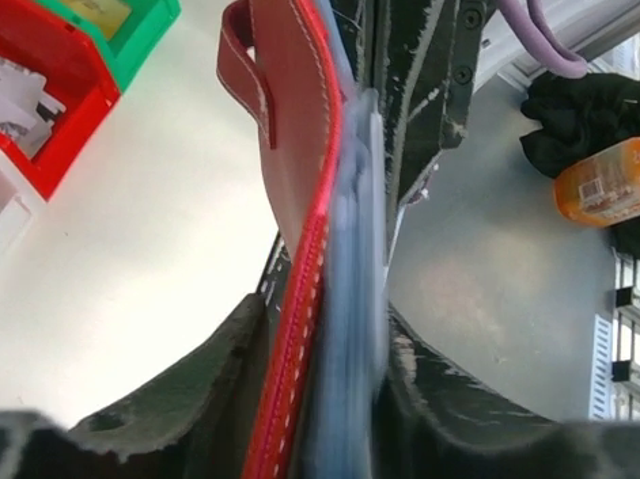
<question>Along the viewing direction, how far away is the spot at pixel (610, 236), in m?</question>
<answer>0.884</answer>
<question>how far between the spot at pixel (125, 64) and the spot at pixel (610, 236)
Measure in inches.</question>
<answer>28.7</answer>
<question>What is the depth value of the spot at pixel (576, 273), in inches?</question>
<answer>32.1</answer>
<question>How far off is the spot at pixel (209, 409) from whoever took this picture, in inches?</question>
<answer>3.1</answer>
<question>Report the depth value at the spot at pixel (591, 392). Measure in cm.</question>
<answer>75.7</answer>
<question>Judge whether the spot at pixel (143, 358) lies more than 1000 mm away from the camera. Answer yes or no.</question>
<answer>no</answer>
